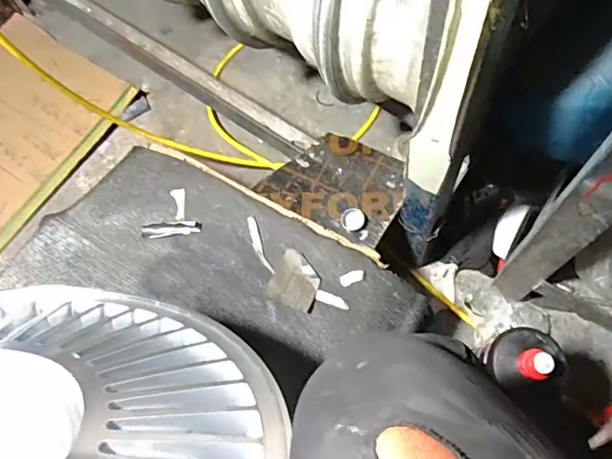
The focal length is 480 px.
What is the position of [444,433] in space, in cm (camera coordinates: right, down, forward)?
(6.4, 9.4, 21.9)

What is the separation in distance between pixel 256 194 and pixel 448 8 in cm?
39.8

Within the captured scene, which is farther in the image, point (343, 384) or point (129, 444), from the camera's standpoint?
point (129, 444)

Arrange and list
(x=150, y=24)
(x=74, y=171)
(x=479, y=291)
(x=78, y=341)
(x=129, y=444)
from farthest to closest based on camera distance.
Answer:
1. (x=150, y=24)
2. (x=74, y=171)
3. (x=479, y=291)
4. (x=78, y=341)
5. (x=129, y=444)

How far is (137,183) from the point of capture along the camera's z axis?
692mm

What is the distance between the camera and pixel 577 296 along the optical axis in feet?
2.081

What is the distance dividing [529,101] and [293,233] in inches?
15.43

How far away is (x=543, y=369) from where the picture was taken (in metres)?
0.450

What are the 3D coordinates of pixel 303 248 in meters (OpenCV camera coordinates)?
(-0.001, 0.024, 0.612)

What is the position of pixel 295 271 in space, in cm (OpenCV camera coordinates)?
(-1.2, 5.2, 59.9)

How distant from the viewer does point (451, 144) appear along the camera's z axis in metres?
0.432

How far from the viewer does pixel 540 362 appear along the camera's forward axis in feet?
1.481

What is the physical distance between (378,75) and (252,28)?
19.6 centimetres

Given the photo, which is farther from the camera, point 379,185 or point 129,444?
point 379,185

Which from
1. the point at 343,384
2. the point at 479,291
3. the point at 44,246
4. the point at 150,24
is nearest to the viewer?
the point at 343,384

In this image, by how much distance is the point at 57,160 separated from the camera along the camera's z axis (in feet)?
3.151

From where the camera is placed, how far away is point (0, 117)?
3.328 ft

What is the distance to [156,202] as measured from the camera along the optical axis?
668 millimetres

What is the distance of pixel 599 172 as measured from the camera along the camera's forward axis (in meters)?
0.383

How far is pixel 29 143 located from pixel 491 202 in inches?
33.91

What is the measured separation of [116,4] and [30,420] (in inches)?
41.31

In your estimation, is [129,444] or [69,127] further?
[69,127]

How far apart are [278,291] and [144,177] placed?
0.259 m
